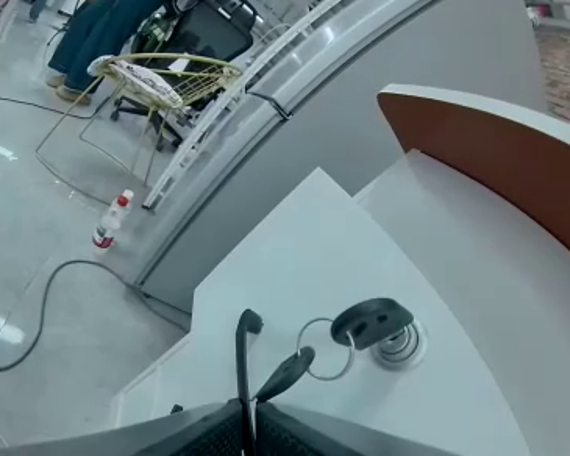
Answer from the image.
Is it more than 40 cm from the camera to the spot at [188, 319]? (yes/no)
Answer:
yes
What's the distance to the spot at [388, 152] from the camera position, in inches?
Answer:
I'd say 23.7 in.
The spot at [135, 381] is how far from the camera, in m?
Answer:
0.329 m, roughly.
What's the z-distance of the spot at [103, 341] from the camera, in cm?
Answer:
Roughly 46.5 cm.
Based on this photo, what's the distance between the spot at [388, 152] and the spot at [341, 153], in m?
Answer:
0.130 m or so.
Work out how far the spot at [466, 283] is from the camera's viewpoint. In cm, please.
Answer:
Depth: 11.9 cm.
